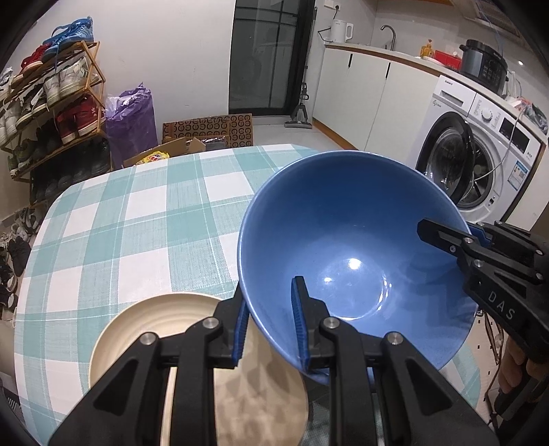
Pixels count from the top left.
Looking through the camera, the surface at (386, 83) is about 97.4 centimeters away.
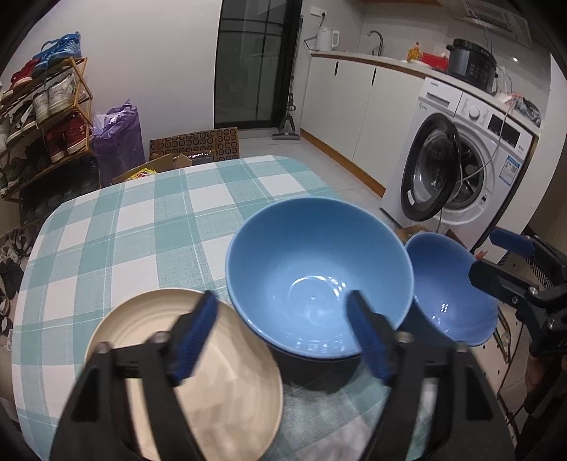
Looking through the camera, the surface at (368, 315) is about 8.6 centimeters away.
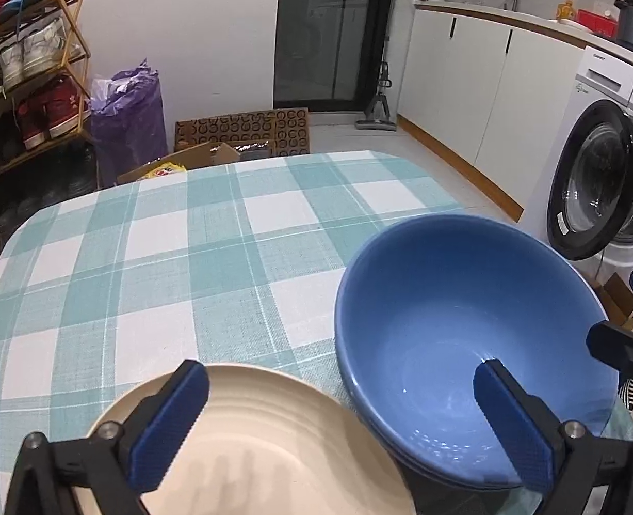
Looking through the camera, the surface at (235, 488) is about 15.3 centimeters away.
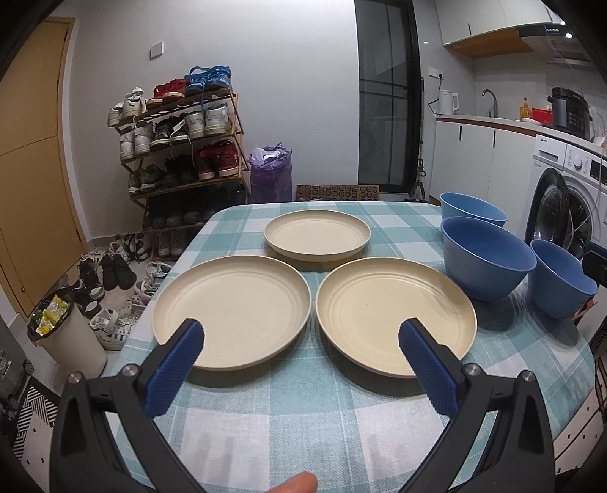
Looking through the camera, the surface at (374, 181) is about 201.2 centimeters away.
